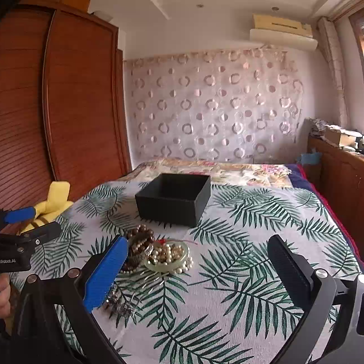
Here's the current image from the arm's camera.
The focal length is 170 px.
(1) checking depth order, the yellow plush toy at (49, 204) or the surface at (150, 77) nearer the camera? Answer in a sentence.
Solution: Comparing the yellow plush toy at (49, 204) and the surface at (150, 77), the smaller distance from the camera belongs to the yellow plush toy at (49, 204).
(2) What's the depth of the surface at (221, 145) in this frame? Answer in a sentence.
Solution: The surface at (221, 145) appears at a camera distance of 2142 millimetres.
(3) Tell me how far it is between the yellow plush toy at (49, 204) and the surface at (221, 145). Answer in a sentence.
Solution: In the real scene, the yellow plush toy at (49, 204) and the surface at (221, 145) are separated by 1982 millimetres, point to point.
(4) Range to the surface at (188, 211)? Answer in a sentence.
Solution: The surface at (188, 211) lies at roughly 306 millimetres from the camera.
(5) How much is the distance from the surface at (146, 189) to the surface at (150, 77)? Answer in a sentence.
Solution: The segment joining the surface at (146, 189) and the surface at (150, 77) has a length of 2210 millimetres.
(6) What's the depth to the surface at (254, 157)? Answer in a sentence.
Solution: The surface at (254, 157) appears at a camera distance of 2078 millimetres.
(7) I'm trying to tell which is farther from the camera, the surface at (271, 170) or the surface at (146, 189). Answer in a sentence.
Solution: Depth comparison of the surface at (271, 170) and the surface at (146, 189): the farther is the surface at (271, 170).
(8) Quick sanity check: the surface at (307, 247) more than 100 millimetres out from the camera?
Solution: Yep
